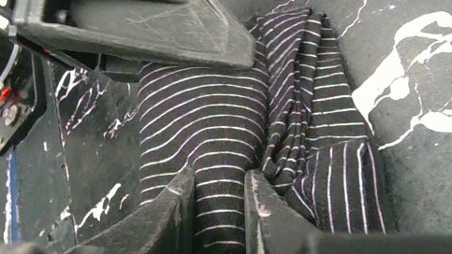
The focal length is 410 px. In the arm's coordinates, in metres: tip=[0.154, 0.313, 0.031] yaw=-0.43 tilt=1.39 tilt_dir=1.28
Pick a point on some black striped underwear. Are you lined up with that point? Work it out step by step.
Black striped underwear: at (267, 118)
Spot straight below the gripper: (220, 177)
Gap right in the picture ≈ 0.014 m
Gap up in the picture ≈ 0.024 m
Picture right, in the arm's axes = (cos(yaw), sin(yaw)) = (cos(-0.43), sin(-0.43)) = (0.909, -0.417)
Picture up, in the arm's axes = (-sin(yaw), cos(yaw)) = (0.417, 0.909)
Move = gap right * picture right + gap up * picture up = 0.014 * (0.909, -0.417) + 0.024 * (0.417, 0.909) = (0.023, 0.016) m
New position = tip + move = (0.154, 0.313) + (0.023, 0.016) = (0.177, 0.329) m
Length of the move = sqrt(0.023^2 + 0.016^2) = 0.028 m
Lined up (within 0.02 m)? 0.028 >= 0.02, so no
